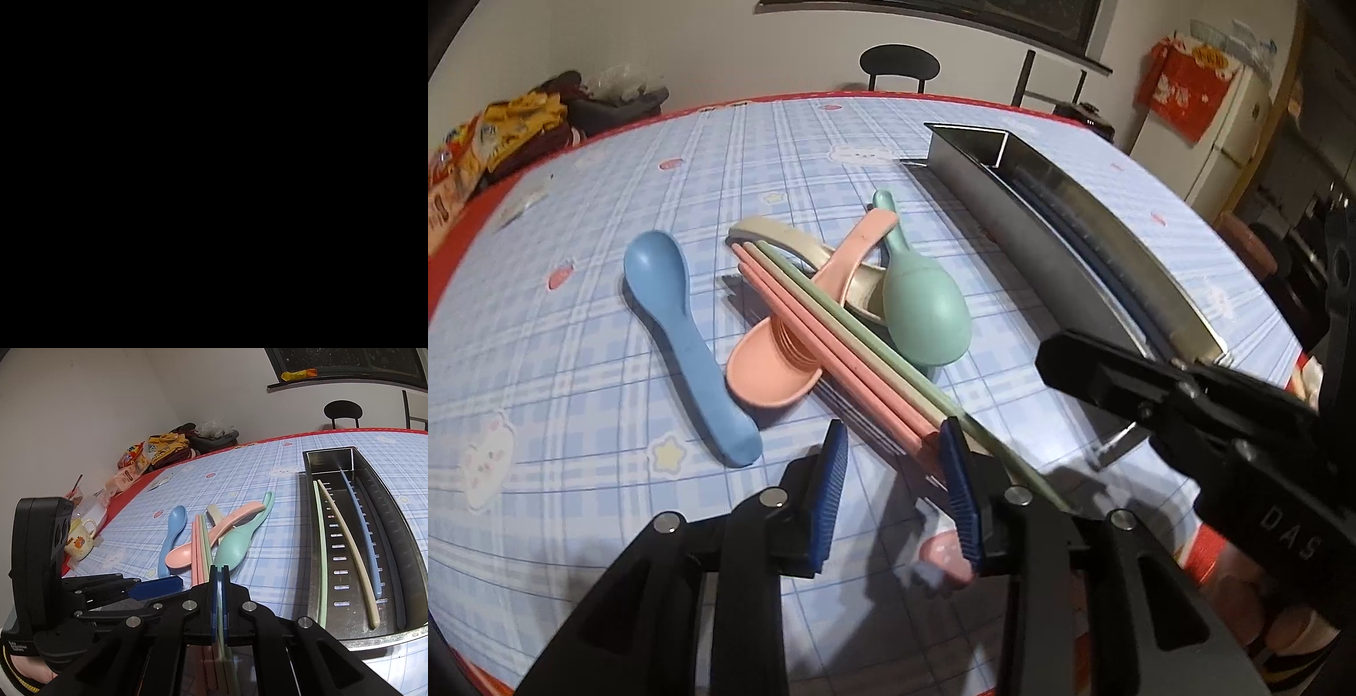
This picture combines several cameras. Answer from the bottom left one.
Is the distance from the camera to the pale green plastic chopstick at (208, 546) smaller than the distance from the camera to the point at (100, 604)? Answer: no
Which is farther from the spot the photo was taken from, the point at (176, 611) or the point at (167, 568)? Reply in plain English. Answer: Of the point at (176, 611) and the point at (167, 568), the camera is farther from the point at (167, 568).
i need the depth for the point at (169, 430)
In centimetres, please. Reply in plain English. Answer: The camera is separated from the point at (169, 430) by 121.2 cm.
